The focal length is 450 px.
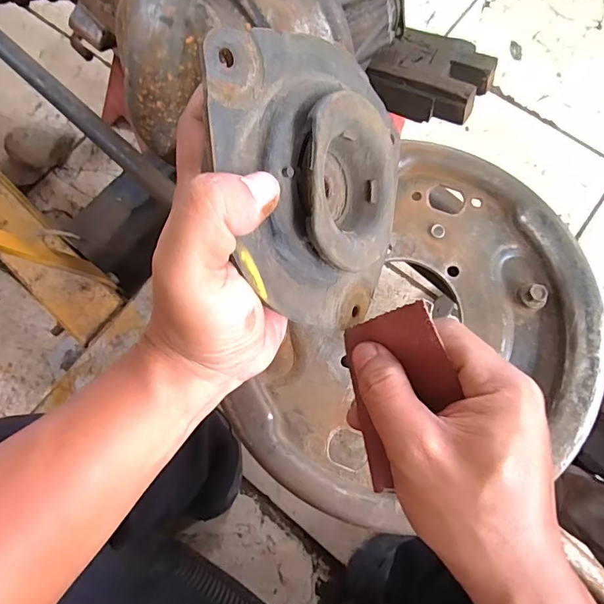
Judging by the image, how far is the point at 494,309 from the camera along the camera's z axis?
357 millimetres

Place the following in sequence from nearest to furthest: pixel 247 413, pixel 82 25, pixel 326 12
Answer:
1. pixel 247 413
2. pixel 326 12
3. pixel 82 25

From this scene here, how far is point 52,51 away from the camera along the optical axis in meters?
0.809

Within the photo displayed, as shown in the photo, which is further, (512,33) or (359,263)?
(512,33)

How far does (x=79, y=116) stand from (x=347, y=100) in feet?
1.048

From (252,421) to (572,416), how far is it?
231 millimetres

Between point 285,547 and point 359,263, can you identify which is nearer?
point 359,263

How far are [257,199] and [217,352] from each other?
0.215 feet

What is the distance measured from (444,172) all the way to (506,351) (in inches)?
6.12

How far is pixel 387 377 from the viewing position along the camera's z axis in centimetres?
20.9

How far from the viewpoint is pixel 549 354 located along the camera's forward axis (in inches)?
13.76

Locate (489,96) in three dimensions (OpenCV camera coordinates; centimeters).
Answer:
(34.0, -37.2, 80.0)

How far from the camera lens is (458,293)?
1.178 feet

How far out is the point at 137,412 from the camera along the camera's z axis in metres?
0.188

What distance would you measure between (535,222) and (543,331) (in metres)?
0.087

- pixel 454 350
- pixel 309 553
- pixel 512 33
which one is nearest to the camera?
pixel 454 350

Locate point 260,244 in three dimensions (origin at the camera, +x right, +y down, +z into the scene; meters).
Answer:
(-0.017, -0.024, 0.186)

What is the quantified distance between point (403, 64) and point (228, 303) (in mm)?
545

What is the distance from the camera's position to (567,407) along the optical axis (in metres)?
0.330

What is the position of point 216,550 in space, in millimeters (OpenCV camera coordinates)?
(-119, 344, 629)

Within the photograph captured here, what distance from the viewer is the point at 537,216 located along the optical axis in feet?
1.184

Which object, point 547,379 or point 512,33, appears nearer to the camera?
point 547,379

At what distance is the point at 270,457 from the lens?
0.324 meters
